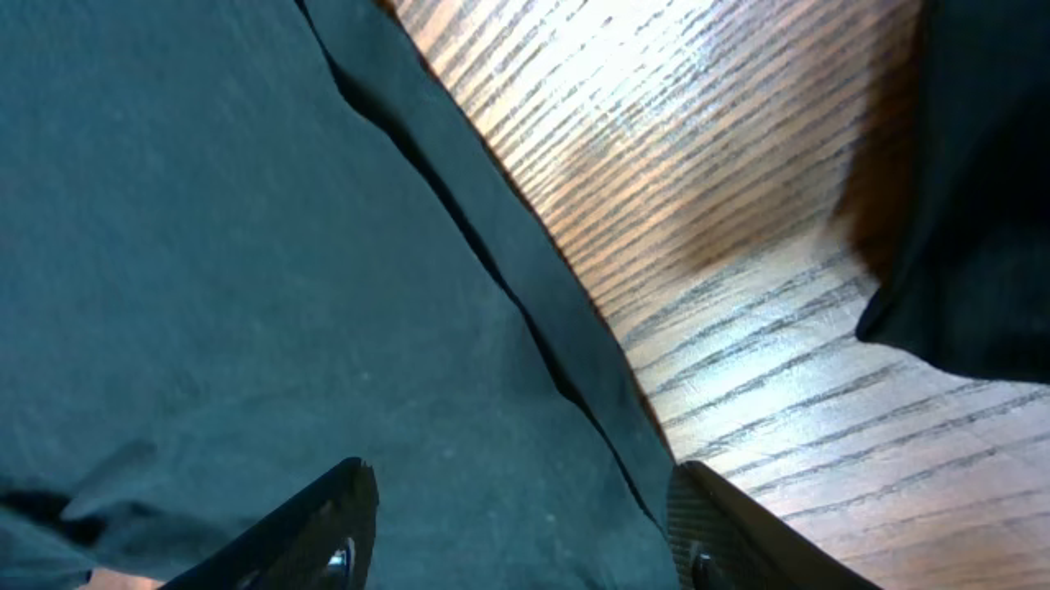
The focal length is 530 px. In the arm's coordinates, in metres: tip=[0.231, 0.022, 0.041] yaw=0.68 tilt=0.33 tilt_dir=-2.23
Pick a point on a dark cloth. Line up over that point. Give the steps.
Dark cloth: pixel (292, 297)
Going straight down, the gripper lands at: (583, 338)
Gap right in the picture ≈ -0.095 m
Gap up in the picture ≈ -0.007 m, after correcting for the viewing angle (in raw pixels, the point is above the landing spot)
Picture right, in the arm's axes = (cos(yaw), sin(yaw)) = (cos(0.68), sin(0.68)) = (0.778, 0.629)
Picture up, in the arm's axes = (-sin(yaw), cos(yaw)) = (-0.629, 0.778)
Move = gap right * picture right + gap up * picture up = -0.095 * (0.778, 0.629) + (-0.007) * (-0.629, 0.778) = (-0.070, -0.065) m
Target = tip + move = (0.231, 0.022) + (-0.070, -0.065) = (0.161, -0.043) m
Length of the move = sqrt((-0.070)^2 + (-0.065)^2) = 0.096 m
Already lined up (within 0.02 m)? 0.096 >= 0.02, so no
